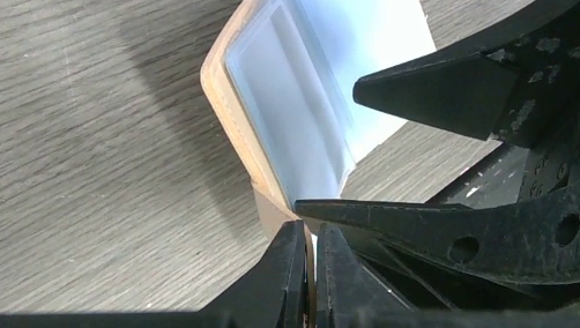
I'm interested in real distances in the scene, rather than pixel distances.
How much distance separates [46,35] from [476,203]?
27.7 centimetres

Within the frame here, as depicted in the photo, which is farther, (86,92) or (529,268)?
(86,92)

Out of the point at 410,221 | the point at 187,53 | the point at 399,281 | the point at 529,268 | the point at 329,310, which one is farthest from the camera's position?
the point at 187,53

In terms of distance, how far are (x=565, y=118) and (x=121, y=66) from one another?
6.36 inches

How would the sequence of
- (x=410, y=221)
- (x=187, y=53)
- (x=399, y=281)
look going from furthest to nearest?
(x=187, y=53), (x=399, y=281), (x=410, y=221)

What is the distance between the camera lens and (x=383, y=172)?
27.7cm

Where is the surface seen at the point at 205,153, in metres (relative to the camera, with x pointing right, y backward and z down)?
(-0.035, -0.211, -0.004)

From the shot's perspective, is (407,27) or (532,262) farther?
(407,27)

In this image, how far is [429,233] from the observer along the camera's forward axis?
140mm

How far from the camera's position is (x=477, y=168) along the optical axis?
13.08 inches

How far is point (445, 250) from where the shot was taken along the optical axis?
0.13 meters

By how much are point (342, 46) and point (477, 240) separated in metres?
0.11

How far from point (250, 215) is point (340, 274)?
0.14 metres

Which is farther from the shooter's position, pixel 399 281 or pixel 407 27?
pixel 407 27

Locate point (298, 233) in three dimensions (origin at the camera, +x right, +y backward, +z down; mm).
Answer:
(2, -132, 19)

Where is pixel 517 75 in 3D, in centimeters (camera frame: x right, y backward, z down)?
(8.1, -17.4, -3.2)

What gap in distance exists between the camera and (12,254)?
17.7cm

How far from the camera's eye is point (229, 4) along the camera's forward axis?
0.20 m

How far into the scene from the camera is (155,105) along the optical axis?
0.20 metres

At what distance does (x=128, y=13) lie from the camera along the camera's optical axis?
7.18 inches

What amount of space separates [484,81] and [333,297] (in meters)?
0.13

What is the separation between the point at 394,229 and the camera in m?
0.15

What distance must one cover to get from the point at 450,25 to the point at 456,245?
18.8cm
